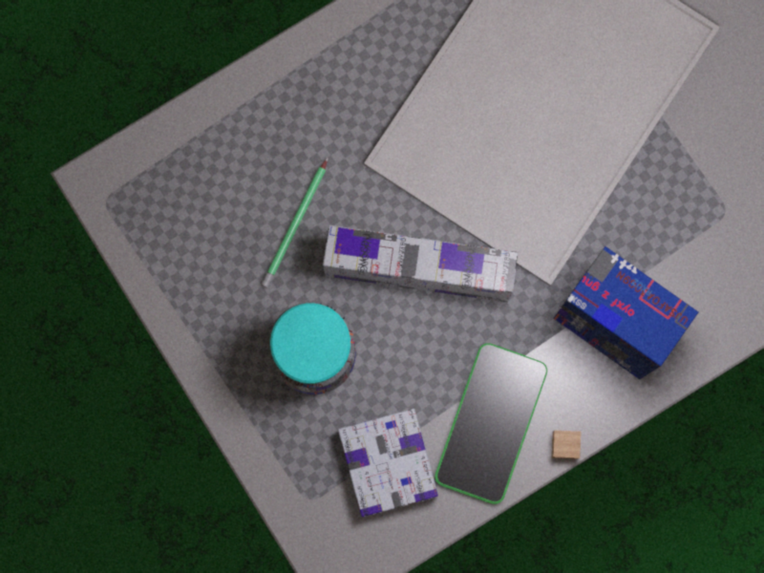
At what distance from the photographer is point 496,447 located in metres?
1.95

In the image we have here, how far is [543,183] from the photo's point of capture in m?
1.98

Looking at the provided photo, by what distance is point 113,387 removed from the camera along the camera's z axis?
2.76 m

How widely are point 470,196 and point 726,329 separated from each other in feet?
0.90

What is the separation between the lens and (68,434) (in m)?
2.75

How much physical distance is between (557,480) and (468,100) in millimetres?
877

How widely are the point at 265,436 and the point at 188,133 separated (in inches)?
11.91

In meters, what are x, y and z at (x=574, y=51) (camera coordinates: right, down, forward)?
(0.186, -0.228, 2.000)

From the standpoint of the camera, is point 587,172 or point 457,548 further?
point 457,548

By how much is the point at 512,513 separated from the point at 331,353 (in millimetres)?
940

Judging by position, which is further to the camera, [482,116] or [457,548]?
[457,548]

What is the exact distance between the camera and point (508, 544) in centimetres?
273.0

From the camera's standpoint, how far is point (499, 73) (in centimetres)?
199.7

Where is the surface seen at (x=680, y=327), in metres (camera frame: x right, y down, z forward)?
(0.262, 0.036, 1.812)

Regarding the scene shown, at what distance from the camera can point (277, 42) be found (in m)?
2.00

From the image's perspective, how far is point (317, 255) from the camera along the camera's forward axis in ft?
6.50

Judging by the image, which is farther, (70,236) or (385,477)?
(70,236)
